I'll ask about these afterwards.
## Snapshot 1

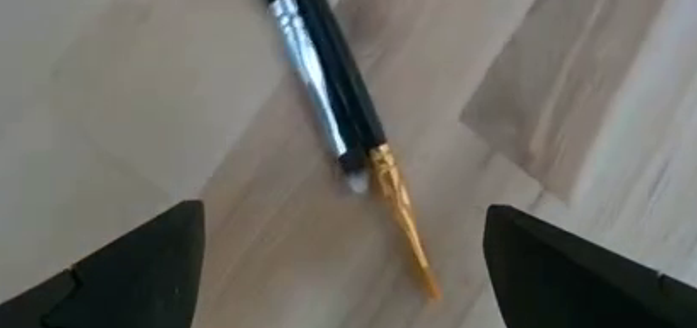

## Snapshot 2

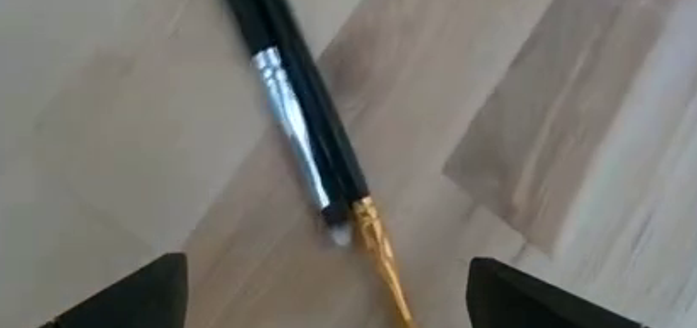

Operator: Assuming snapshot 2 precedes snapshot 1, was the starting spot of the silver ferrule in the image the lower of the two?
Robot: yes
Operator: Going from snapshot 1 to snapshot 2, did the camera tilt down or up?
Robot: up
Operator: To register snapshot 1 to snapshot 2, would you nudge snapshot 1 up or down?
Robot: down
